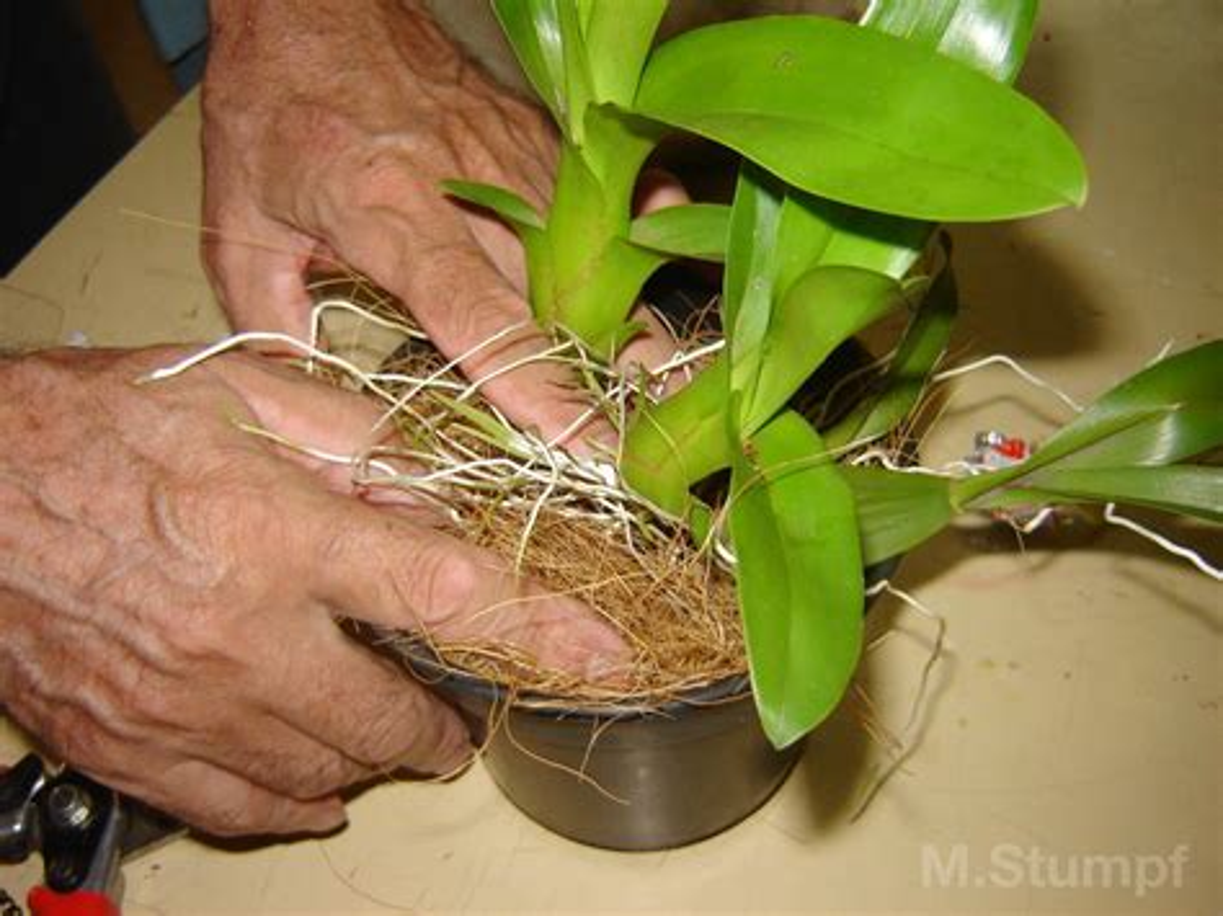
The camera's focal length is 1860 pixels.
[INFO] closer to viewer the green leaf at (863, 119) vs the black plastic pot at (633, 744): the green leaf
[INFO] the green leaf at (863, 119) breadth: 0.038m
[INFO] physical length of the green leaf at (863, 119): 0.099m
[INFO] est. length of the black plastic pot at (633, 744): 0.164m
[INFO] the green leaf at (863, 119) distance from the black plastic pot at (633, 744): 0.184m
